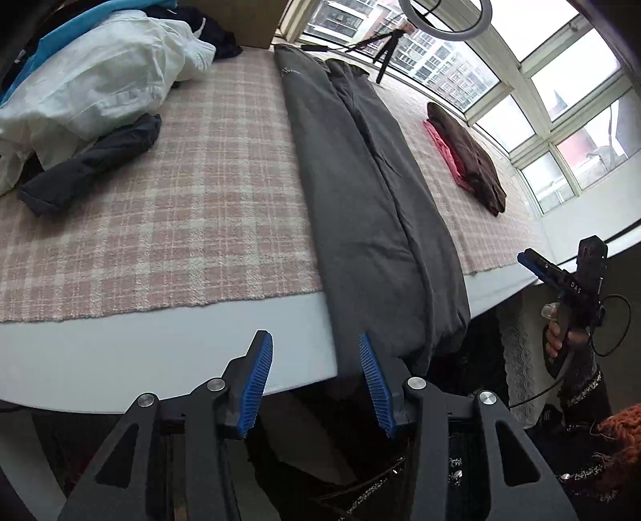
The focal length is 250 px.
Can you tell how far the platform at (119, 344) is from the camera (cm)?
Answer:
I'd say 13.9 cm.
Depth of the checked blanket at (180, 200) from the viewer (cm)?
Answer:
The camera is 19.8 cm from the checked blanket at (180, 200).
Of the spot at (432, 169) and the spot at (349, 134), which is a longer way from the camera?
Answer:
It would be the spot at (432, 169).
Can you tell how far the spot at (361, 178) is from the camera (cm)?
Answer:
29.4 cm.
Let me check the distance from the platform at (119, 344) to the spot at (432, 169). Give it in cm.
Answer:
My estimate is 55.1 cm.
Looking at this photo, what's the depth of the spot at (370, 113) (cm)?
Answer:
36.7 cm from the camera.
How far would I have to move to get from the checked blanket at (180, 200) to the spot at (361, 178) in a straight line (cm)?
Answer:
I'd say 21.4 cm.
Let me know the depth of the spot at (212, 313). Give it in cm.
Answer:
Close to 18.2 cm.
